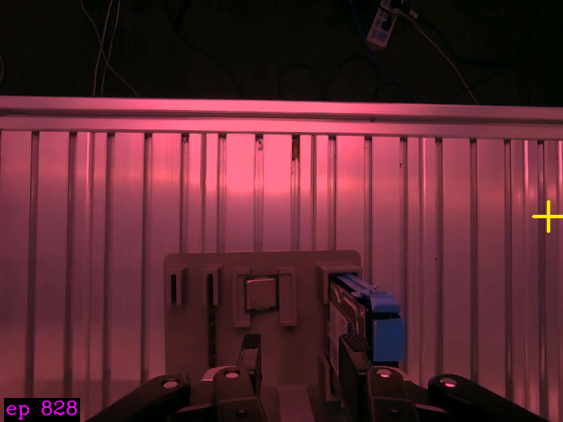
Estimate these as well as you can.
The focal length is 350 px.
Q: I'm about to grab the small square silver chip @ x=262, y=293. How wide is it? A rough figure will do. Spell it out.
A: Three centimetres
